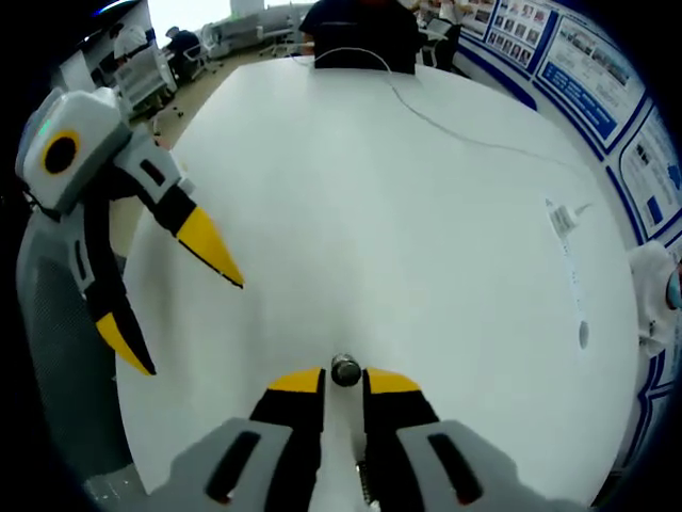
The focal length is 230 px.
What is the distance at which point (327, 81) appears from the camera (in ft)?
1.039

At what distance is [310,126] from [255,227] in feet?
0.536

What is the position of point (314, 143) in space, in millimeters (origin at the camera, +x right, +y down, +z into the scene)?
(-36, -143, 240)

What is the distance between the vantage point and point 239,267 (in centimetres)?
17.9

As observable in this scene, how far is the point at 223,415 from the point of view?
13.2 cm

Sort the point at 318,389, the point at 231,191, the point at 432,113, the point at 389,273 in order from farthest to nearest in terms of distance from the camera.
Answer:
the point at 432,113 > the point at 231,191 > the point at 389,273 > the point at 318,389

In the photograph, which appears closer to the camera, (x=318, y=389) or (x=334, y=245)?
(x=318, y=389)

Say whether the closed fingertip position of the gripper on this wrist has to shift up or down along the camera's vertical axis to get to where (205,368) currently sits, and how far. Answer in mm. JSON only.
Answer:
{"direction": "down", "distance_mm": 26}

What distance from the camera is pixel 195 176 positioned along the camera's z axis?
0.217m

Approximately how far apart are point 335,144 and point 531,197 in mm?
296

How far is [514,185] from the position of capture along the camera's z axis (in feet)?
0.808

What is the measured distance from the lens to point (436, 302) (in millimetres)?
178

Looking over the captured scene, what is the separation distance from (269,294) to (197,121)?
0.345 meters

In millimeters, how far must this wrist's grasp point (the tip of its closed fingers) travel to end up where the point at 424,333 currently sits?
74

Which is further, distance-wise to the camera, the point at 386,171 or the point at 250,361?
the point at 386,171

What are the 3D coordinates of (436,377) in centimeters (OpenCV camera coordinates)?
(7.4, 9.2, 15.5)

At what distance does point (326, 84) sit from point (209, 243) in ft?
1.239

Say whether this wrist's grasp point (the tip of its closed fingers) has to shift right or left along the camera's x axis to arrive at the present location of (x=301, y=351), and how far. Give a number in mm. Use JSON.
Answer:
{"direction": "left", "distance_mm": 37}

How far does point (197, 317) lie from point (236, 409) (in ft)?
0.276

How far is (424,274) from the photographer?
187 mm

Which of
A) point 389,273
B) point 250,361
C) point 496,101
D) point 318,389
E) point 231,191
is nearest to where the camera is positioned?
point 318,389

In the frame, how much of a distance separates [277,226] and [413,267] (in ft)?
0.415

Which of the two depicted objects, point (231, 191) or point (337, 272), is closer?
point (337, 272)

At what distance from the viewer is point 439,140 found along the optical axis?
0.858 ft

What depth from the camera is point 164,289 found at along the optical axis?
0.543 feet

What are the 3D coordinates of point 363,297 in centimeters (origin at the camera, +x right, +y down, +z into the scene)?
(1.5, 2.7, 17.7)

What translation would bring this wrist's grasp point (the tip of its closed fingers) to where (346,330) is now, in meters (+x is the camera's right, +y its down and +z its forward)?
(-0.003, -0.011, 0.041)
